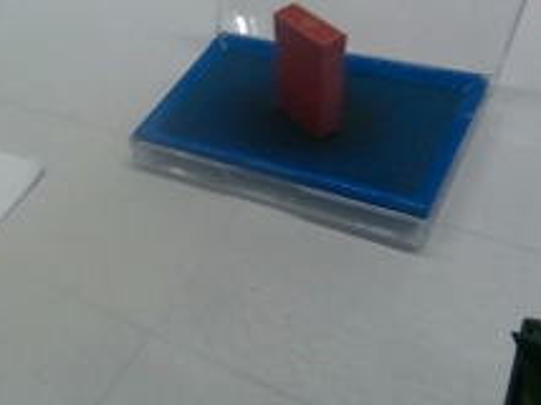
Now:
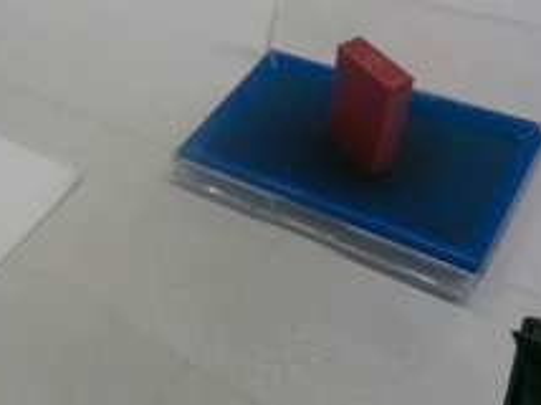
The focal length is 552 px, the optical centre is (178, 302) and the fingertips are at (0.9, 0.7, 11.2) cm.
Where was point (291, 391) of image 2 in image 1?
[254, 349]
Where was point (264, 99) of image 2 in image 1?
[215, 79]
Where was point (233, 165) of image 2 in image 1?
[189, 142]
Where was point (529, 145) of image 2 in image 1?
[471, 96]
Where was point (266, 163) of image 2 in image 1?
[219, 137]
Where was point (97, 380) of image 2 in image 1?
[64, 357]
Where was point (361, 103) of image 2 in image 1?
[301, 67]
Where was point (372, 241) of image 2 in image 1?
[327, 200]
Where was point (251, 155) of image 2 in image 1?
[205, 131]
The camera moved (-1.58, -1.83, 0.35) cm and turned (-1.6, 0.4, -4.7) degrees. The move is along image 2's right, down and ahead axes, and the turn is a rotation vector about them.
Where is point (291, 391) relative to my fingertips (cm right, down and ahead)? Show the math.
Same point in image 1: (254, 349)
Lens distortion: small
Without the rotation = (254, 349) rotated by (1.6, -0.4, 4.7) degrees = (246, 339)
Parallax in y = 339 - 391 = -52 px
Pixels from centre = 339 - 302 = 37 px
Depth = (focal length × move down - pixels from centre × move ahead) / parallax = (552 × (-1.83) - 37 × 0.35) / (-52) = (-1010.16 - 12.95) / (-52) = -1023.11 / (-52) = 19.7 cm
Right of the camera = (x - centre x) × depth / focal length = (291 - 178) × 19.7 / 552 = 4.0 cm
Down from the camera = (y - centre y) × depth / focal length = (391 - 302) × 19.7 / 552 = 3.2 cm
Offset = (right, down, depth) - fingertips = (4.0, 3.2, 19.7) - (0.9, 0.7, 11.2) = (3.1, 2.5, 8.5) cm
Between the fingers? no
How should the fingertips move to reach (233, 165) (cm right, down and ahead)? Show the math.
Same point in image 1: (189, 142)
Lens distortion: small
Without the rotation = (189, 142) rotated by (1.6, -0.4, 4.7) degrees = (199, 126)
Parallax in y = 126 - 165 = -39 px
Pixels from centre = 126 - 302 = -176 px
Depth = (focal length × move down - pixels from centre × move ahead) / parallax = (552 × (-1.83) - (-176) × 0.35) / (-39) = (-1010.16 - (-61.6)) / (-39) = -948.56 / (-39) = 24.3 cm
Right of the camera = (x - centre x) × depth / focal length = (233 - 178) × 24.3 / 552 = 2.4 cm
Down from the camera = (y - centre y) × depth / focal length = (165 - 302) × 24.3 / 552 = -6.0 cm
Offset = (right, down, depth) - fingertips = (2.4, -6.0, 24.3) - (0.9, 0.7, 11.2) = (1.5, -6.7, 13.1) cm
Between the fingers? no
